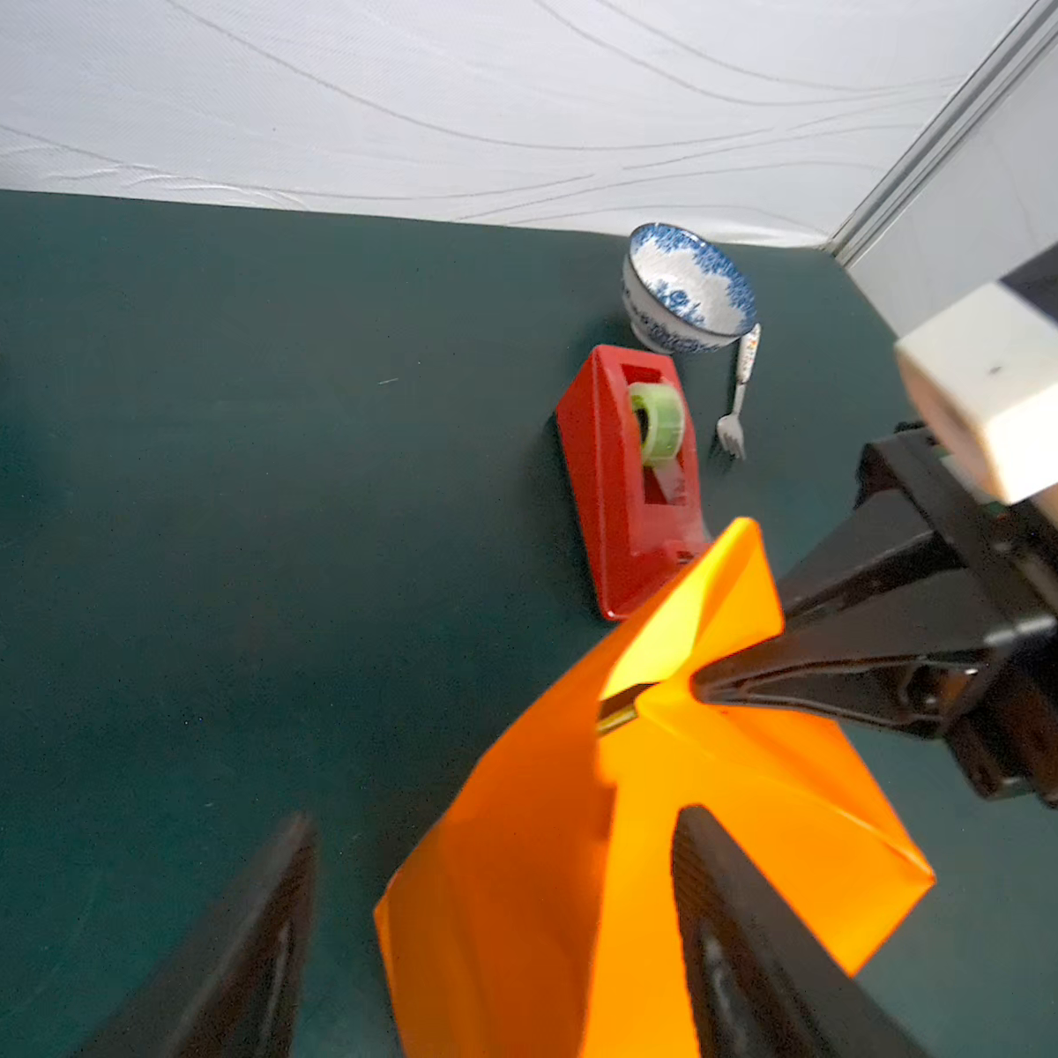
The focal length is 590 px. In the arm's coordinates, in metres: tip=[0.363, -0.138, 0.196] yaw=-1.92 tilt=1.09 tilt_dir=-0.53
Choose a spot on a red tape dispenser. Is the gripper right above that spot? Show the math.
Red tape dispenser: pixel (619, 495)
Spot straight below the gripper: (341, 904)
Gap right in the picture ~ 0.129 m
Gap up in the picture ~ 0.187 m
Picture right, in the arm's axes = (cos(yaw), sin(yaw)) = (cos(-1.92), sin(-1.92)) = (-0.342, -0.940)
Picture up, in the arm's axes = (-sin(yaw), cos(yaw)) = (0.940, -0.342)
Move = gap right * picture right + gap up * picture up = 0.129 * (-0.342, -0.940) + 0.187 * (0.940, -0.342) = (0.132, -0.185) m
Goal = tip + move = (0.363, -0.138) + (0.132, -0.185) = (0.495, -0.323) m
Distance to move = sqrt(0.132**2 + (-0.185)**2) = 0.227 m
Lined up (within 0.02 m)? 0.227 >= 0.02, so no
